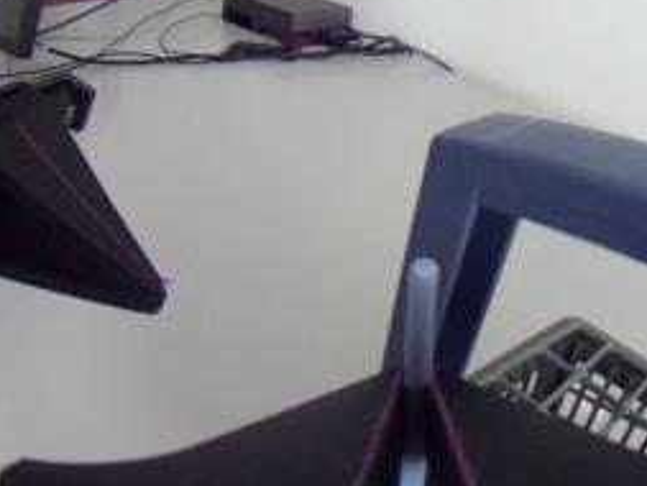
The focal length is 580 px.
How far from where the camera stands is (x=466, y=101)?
702mm

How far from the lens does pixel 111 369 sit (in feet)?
1.041

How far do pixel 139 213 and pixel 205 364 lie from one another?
0.584ft

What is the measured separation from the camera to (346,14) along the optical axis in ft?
2.882

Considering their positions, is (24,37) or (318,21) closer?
(24,37)

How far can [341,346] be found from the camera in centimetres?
34.0

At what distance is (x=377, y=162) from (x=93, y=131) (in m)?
0.306

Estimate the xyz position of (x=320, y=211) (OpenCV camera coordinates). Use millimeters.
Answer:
(-2, -26, 469)

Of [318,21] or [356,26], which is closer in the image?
[318,21]

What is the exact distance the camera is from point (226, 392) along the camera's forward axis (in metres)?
0.309

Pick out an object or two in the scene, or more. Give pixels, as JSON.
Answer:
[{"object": "thin pale utensil", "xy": [423, 310]}]

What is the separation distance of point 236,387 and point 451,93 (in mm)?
536

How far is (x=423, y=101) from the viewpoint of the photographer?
692 mm

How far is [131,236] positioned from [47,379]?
0.599 feet

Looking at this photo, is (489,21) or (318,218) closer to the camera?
(318,218)

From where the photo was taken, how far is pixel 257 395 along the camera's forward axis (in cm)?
30.7

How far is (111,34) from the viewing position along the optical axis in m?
0.925

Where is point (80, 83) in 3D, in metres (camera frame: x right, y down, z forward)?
(-0.108, -0.068, 0.232)
